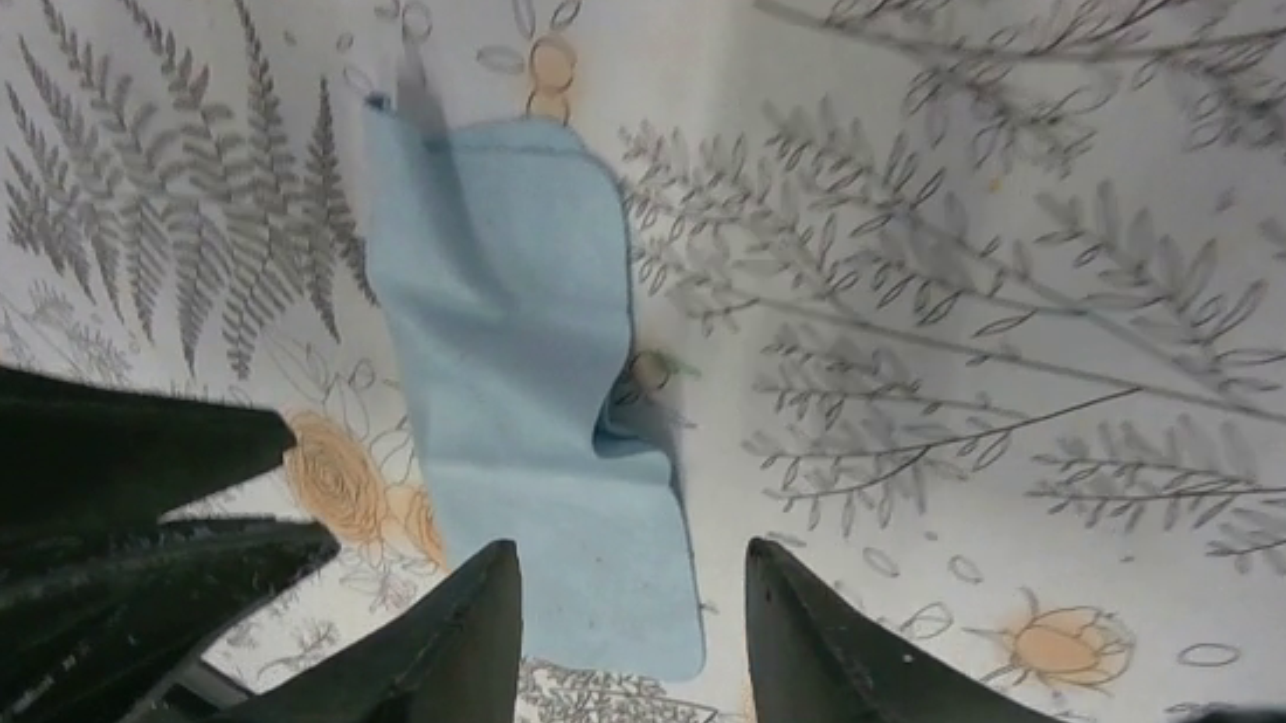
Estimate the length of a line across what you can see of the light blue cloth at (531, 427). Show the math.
Physical size ≈ 12.9 cm
Opposite edges: (473, 127), (578, 667)
Apparent size = √((578 − 473)² + (667 − 127)²) = 550 px
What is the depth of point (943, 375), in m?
0.151
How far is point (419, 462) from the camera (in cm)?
22.2
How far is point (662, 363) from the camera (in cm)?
17.8
